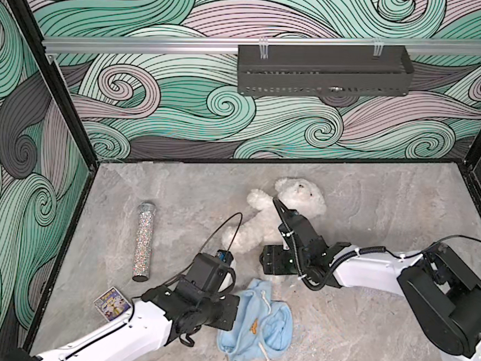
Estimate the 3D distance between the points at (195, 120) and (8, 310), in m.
0.670
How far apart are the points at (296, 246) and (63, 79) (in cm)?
77.2
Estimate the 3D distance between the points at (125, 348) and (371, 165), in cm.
93.8
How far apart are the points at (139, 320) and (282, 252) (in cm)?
39.8
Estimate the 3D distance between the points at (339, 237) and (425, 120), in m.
0.440
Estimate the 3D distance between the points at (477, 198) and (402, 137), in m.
0.289
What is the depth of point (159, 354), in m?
0.862
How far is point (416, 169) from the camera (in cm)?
121.6
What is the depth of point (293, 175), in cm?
121.2
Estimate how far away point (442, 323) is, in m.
0.515
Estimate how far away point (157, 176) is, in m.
1.209
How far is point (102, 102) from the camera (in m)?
1.121
